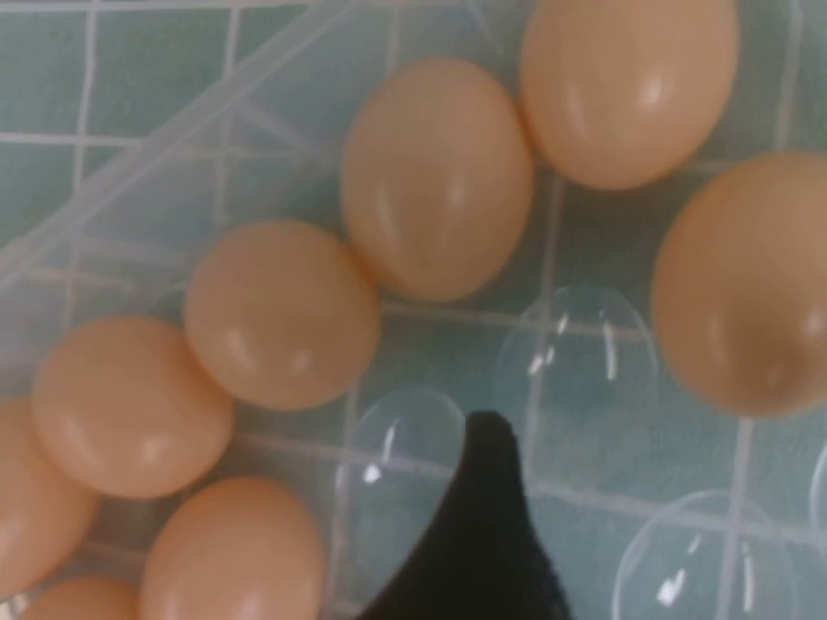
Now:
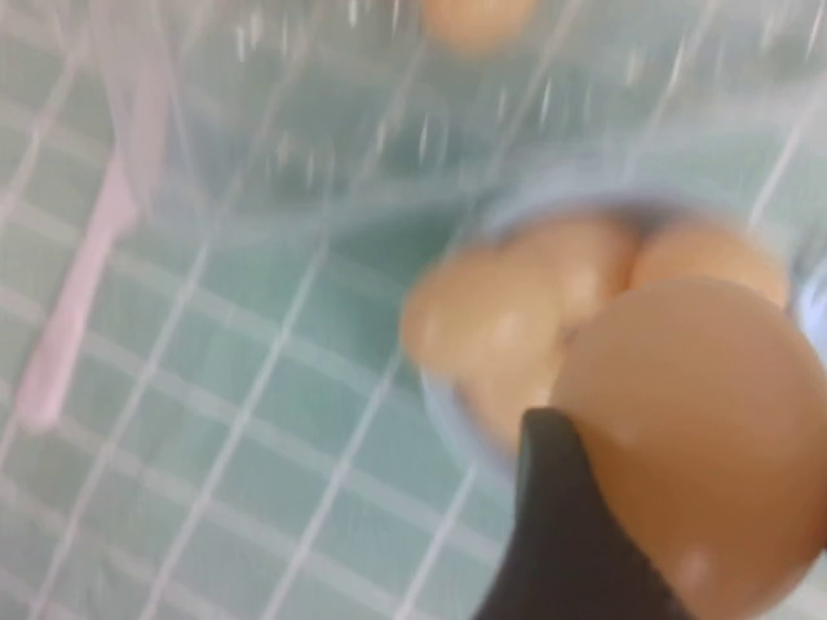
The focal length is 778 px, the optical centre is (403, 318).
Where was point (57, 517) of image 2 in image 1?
out of view
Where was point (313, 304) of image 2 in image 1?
out of view
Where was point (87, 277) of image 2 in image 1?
out of view
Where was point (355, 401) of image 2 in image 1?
out of view
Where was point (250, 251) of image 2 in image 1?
out of view
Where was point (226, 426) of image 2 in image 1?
out of view
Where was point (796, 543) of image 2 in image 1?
moved
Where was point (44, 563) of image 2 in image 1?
out of view
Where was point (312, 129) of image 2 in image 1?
out of view
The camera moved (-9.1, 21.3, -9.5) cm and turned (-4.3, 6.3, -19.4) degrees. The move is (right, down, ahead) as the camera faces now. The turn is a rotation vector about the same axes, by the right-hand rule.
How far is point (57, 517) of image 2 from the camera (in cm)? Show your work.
Match in image 1: out of view, so can't triangulate
Depth by eye ≈ 34.4 cm
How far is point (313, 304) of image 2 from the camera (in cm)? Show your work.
Match in image 1: out of view, so can't triangulate
Depth by eye ≈ 32.3 cm
